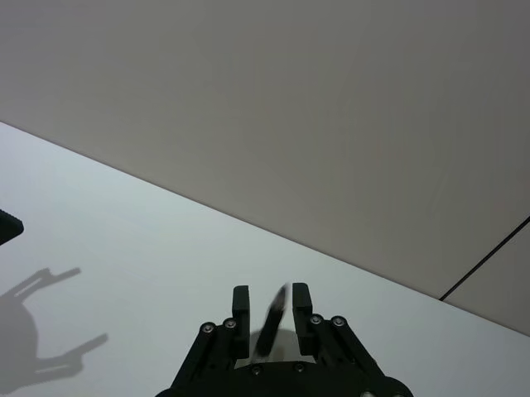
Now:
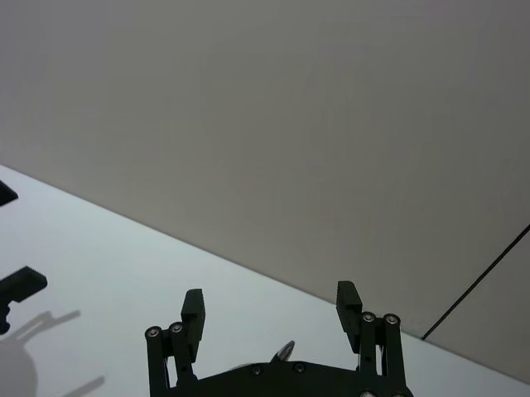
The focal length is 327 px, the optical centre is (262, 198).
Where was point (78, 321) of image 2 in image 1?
[77, 278]
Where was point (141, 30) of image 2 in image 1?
out of view
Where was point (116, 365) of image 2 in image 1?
[118, 323]
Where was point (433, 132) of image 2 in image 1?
[470, 64]
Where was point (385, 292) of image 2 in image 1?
[401, 250]
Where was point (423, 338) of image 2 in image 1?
[441, 299]
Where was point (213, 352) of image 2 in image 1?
[219, 311]
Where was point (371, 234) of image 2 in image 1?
[389, 187]
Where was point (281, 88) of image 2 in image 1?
[293, 15]
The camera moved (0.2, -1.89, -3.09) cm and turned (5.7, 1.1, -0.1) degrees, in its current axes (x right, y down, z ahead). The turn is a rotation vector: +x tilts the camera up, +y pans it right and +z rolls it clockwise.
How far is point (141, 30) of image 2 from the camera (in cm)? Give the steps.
In image 1: out of view, so can't triangulate
Estimated depth ≈ 34.2 cm
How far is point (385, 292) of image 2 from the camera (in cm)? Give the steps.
In image 1: (401, 250)
Lens distortion: small
With the camera's turn undone = (401, 250) rotated by (-5.7, -1.1, 0.1) degrees = (396, 284)
Parallax in x = 396 - 385 = 11 px
Pixels from centre = 396 - 262 = 134 px
Depth = (focal length * move right - pixels from centre * move ahead) / parallax = (327 * 0.2 - 134 * (-3.09)) / 11 = (65.4 - (-414.06)) / 11 = 479.46 / 11 = 43.6 cm
